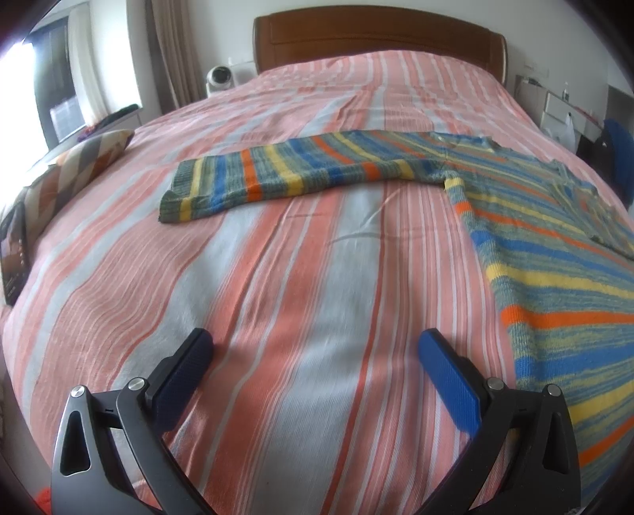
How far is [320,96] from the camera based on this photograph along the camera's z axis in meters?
0.524

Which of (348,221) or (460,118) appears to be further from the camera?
(460,118)

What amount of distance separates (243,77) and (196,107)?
1446 mm

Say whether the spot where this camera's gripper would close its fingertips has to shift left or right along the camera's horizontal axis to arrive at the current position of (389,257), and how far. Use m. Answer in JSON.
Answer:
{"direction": "right", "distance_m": 0.041}

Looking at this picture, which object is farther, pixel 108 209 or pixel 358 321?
pixel 108 209

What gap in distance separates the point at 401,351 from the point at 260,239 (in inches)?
3.86

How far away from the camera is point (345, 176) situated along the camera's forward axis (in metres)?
0.174

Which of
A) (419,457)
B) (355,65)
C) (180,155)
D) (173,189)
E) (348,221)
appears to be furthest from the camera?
(355,65)

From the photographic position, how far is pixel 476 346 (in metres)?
0.090

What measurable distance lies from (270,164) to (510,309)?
0.680 ft

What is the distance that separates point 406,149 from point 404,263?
168 millimetres

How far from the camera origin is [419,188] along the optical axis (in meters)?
0.175

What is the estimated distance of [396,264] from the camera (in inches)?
4.94

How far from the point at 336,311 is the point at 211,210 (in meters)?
0.118

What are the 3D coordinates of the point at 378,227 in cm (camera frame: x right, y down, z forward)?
(3.8, -2.2, 14.5)

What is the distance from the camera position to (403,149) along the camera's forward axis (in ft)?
0.756

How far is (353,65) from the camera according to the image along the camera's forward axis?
3.669 feet

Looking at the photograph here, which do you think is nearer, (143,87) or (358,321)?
(358,321)

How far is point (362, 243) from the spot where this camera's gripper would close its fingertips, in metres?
0.053

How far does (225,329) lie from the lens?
0.104 metres

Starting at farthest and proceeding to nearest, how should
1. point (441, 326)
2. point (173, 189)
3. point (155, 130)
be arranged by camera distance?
point (155, 130) > point (173, 189) > point (441, 326)

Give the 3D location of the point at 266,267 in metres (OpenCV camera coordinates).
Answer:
(-0.025, 0.003, 0.128)

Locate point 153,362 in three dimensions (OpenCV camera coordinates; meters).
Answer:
(-0.076, 0.047, 0.090)

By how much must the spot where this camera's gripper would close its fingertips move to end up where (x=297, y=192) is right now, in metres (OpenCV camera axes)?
(-0.012, -0.085, 0.040)

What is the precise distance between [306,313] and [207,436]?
6.9 centimetres

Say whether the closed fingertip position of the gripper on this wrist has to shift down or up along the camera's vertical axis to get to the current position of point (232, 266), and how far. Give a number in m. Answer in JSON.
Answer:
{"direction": "up", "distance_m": 0.032}

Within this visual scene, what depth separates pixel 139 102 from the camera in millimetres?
1363
